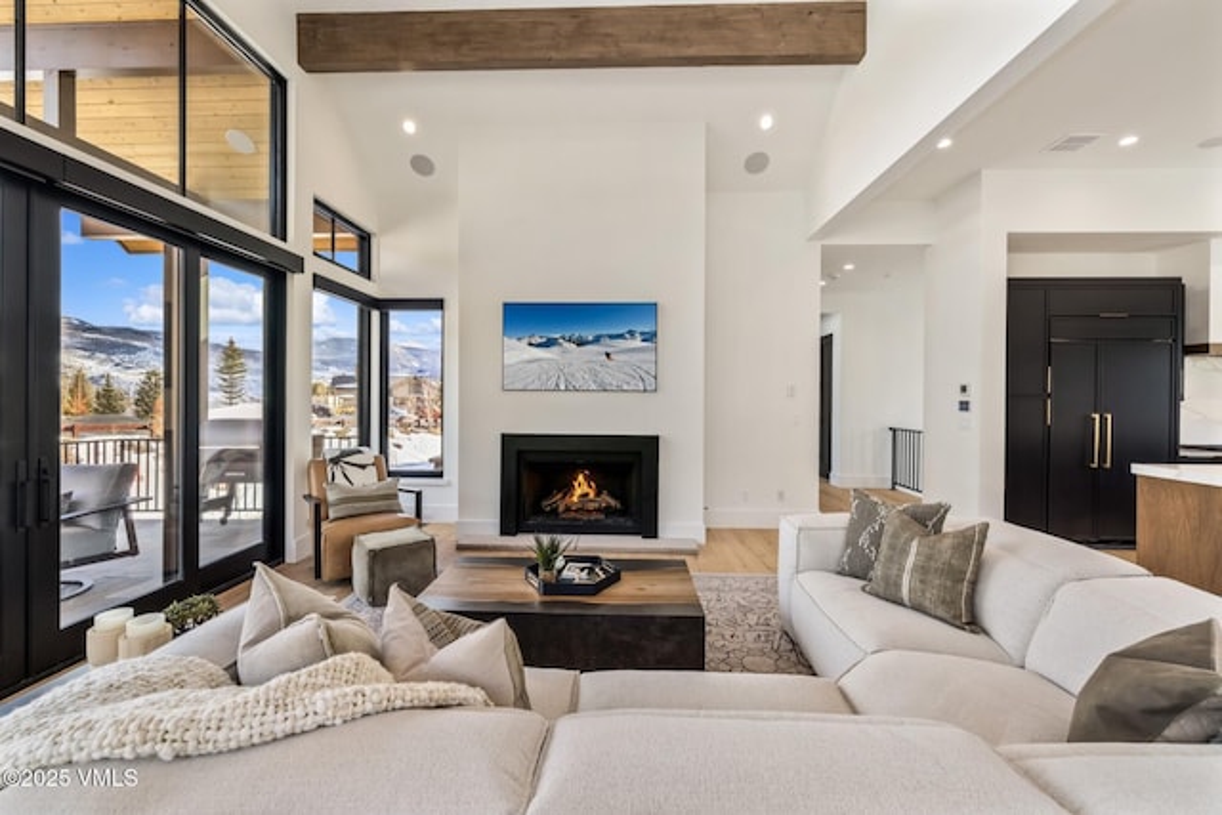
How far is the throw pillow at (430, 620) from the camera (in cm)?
138.5
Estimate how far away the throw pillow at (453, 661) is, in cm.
110.5
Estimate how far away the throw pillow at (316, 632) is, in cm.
116.4
